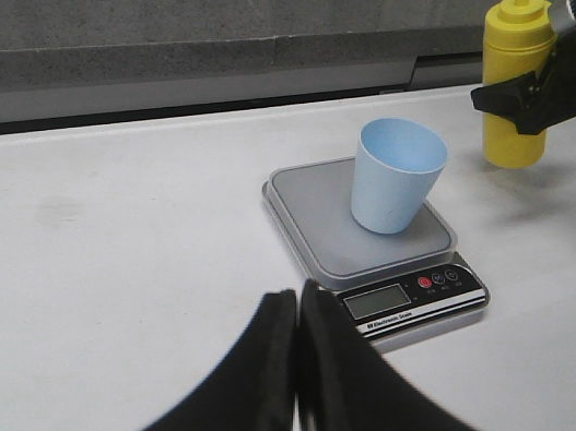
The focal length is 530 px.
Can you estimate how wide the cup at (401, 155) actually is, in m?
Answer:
0.064 m.
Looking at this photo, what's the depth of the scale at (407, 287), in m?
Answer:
0.458 m.
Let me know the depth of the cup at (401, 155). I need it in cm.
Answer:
47.9 cm.
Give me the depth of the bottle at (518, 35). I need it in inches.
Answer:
18.4 in.
